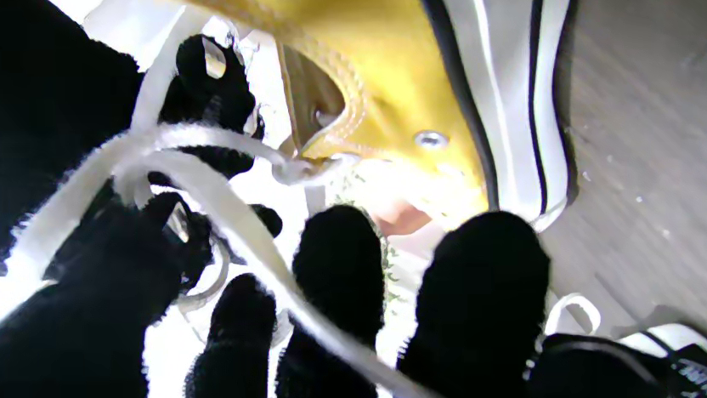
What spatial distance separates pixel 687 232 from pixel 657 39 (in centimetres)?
6.3

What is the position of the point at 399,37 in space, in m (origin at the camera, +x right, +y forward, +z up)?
(0.008, 0.087, 0.028)

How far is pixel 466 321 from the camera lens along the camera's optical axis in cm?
7.1

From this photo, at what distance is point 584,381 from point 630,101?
74 millimetres

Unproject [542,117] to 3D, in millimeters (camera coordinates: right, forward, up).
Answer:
(54, 143, 23)

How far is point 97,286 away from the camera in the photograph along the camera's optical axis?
61 millimetres

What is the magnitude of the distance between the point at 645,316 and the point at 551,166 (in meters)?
0.104

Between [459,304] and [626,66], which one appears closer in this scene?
[459,304]

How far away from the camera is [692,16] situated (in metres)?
0.079

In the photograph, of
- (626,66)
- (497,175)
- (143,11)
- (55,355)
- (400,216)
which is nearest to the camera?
(55,355)

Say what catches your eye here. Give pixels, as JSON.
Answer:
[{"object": "white flat shoelace", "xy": [208, 195]}]

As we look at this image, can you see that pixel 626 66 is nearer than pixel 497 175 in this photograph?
Yes

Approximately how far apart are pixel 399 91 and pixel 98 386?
0.078 m

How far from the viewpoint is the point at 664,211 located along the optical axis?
13.2 centimetres

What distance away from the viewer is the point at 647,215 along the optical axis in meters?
0.144

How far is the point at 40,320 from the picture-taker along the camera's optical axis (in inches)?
2.19

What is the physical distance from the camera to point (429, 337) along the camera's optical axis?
0.241 feet

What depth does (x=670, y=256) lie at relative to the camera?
0.148m
